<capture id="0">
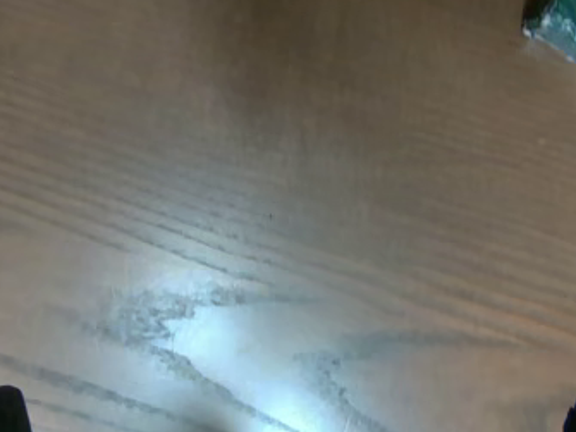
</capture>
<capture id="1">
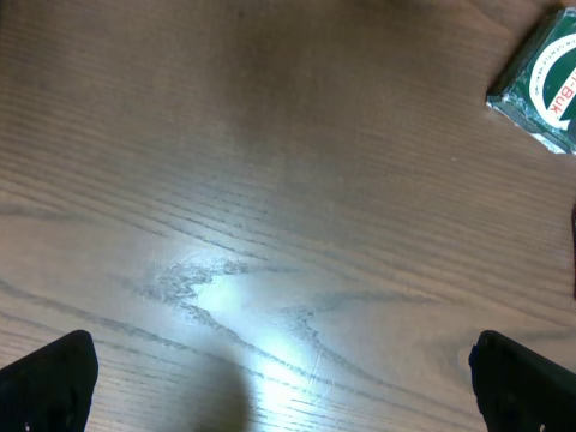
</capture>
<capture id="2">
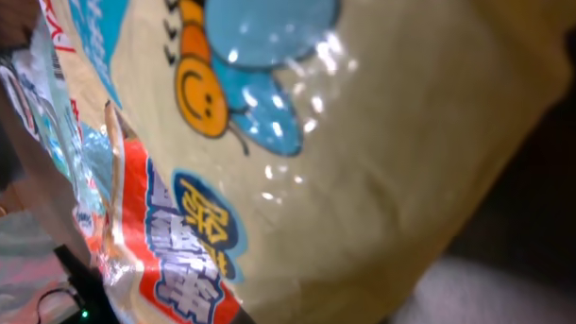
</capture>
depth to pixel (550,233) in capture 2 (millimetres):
63
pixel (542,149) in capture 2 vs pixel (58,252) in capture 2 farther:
pixel (58,252) in capture 2
